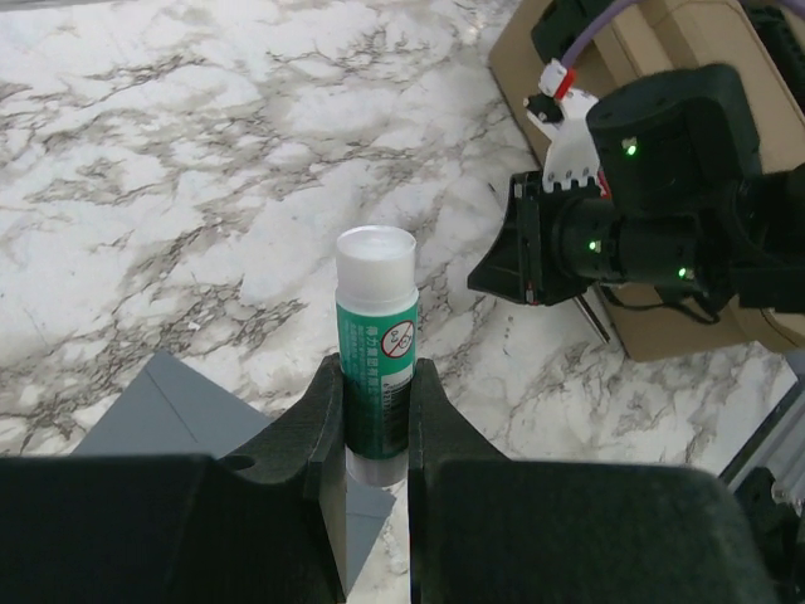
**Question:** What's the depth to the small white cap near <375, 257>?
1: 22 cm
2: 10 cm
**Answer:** 2: 10 cm

